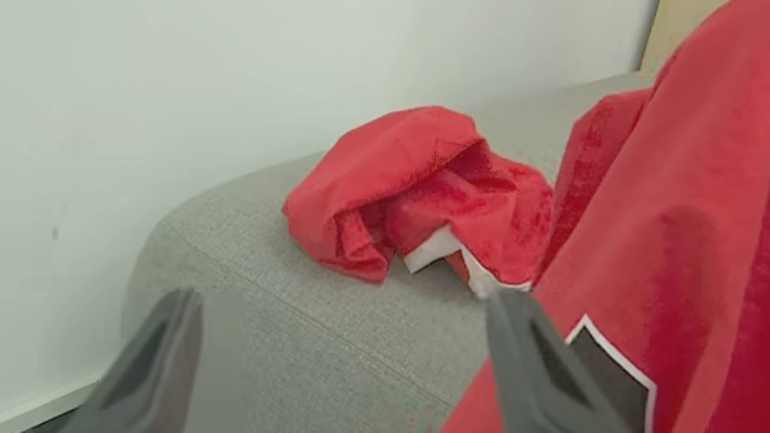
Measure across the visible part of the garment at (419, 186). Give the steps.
Actual span ≈ 11.6 cm
Edge pixels: (410, 268), (428, 108)
Span in pixels = √((428 − 410)² + (268 − 108)²) = 161 px
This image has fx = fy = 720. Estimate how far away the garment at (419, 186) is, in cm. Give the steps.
Depth = focal length × actual span / span in pixels = 720 × 11.6 / 161 = 51.9 cm
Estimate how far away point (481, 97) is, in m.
1.144
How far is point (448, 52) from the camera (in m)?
1.026
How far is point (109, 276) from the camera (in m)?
0.744
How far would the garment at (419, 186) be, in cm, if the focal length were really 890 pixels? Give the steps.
Depth = focal length × actual span / span in pixels = 890 × 11.6 / 161 = 64.1 cm
